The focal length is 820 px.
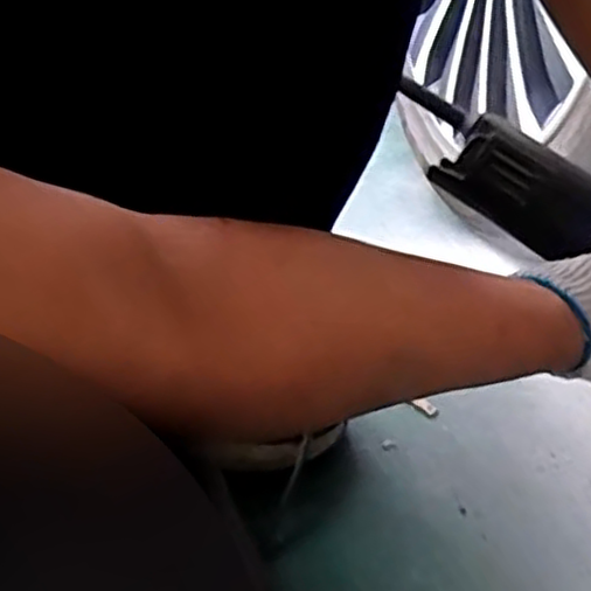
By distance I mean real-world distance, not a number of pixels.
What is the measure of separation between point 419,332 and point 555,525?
1.084ft

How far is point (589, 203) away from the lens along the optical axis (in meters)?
0.503

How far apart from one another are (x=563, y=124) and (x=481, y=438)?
0.884 feet

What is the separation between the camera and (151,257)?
0.306 metres

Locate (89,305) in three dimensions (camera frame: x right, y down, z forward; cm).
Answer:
(-6.7, 0.4, 26.7)

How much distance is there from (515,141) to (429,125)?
1.422 ft

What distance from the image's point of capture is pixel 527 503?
633 mm

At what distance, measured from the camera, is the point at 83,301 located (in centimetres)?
26.5

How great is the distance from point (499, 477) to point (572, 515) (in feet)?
0.211

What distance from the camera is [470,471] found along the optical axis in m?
0.661

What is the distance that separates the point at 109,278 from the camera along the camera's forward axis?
0.281m

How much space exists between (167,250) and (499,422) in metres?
0.467

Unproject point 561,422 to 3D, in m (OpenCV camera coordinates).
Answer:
(0.231, 0.111, 0.702)

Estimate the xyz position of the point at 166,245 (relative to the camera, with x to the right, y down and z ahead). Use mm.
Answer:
(-49, -18, 316)

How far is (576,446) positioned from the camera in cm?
67.8

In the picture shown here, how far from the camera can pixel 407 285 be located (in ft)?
1.250

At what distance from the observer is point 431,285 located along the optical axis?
39.0 centimetres
